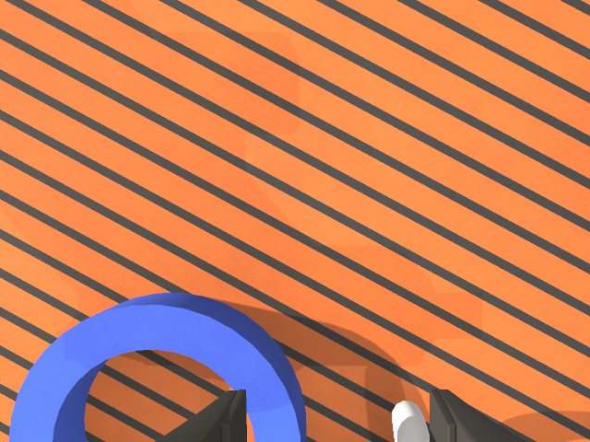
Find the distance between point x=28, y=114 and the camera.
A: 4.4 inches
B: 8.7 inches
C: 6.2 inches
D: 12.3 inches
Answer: B
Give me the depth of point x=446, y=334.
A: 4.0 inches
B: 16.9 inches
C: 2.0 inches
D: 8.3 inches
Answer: D
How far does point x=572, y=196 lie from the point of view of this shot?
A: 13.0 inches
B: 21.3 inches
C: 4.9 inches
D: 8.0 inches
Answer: D
